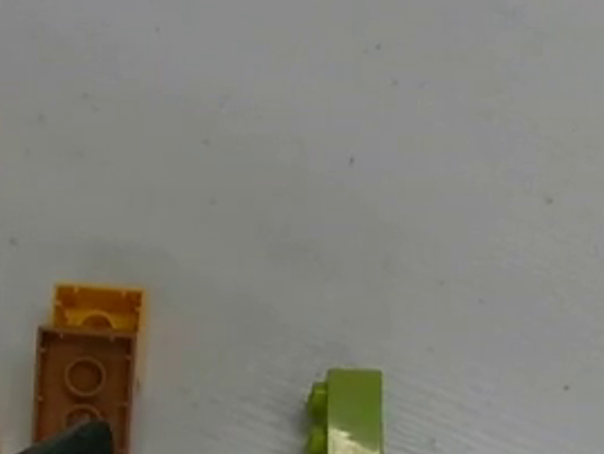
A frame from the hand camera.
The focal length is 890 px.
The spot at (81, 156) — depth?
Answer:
about 36.6 cm
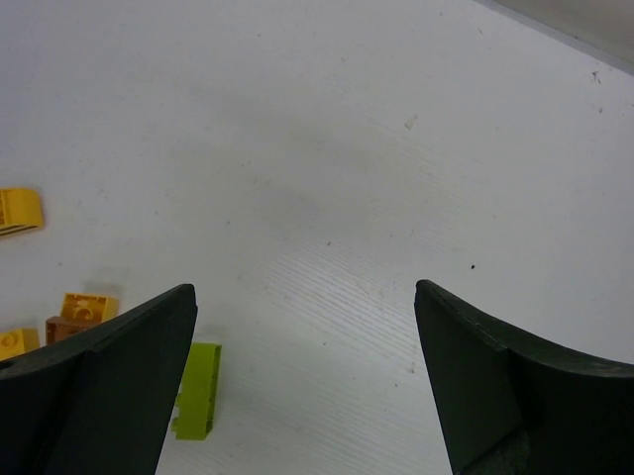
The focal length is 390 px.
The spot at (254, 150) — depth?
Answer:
about 35.3 cm
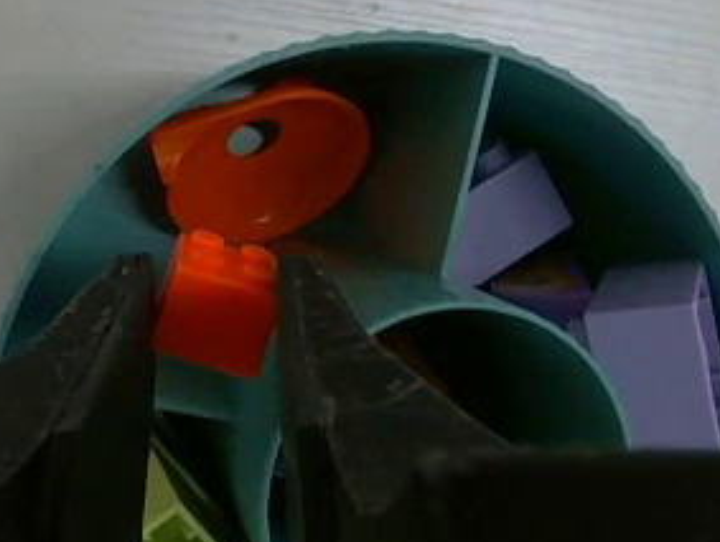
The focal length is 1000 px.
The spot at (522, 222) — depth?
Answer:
about 20.4 cm
